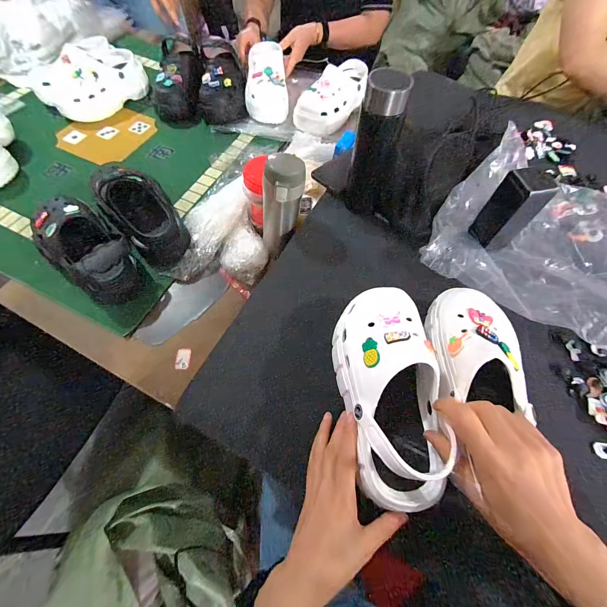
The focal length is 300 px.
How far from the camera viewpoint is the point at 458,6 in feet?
4.966

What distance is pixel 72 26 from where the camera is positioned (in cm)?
96.7

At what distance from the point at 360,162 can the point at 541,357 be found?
1.316 ft

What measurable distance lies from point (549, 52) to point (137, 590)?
66.33 inches

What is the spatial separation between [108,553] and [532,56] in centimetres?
156.7

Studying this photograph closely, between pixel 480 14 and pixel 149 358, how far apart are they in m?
2.237

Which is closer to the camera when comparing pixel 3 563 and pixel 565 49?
pixel 565 49

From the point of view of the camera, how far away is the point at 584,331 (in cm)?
41.0

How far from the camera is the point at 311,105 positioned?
77.2cm

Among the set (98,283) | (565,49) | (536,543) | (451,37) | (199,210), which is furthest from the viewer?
(451,37)

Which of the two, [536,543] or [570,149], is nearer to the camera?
[536,543]

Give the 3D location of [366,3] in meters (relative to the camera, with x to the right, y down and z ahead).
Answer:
(0.191, -0.909, 0.917)

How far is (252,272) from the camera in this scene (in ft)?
1.894

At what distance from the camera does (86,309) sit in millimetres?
538

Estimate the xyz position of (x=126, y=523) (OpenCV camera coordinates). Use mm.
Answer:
(-400, 499, 685)

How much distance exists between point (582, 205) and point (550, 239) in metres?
0.119

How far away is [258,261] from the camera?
0.579 m

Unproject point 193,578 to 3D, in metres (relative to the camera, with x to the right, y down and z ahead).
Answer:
(-0.233, 0.585, 0.642)

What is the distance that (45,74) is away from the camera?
0.782m

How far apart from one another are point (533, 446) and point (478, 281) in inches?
10.58

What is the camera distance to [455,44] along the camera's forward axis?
1.604 metres

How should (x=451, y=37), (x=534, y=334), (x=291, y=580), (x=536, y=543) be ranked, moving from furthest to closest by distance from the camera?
(x=451, y=37) > (x=534, y=334) > (x=291, y=580) > (x=536, y=543)

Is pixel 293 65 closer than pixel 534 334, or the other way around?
pixel 534 334
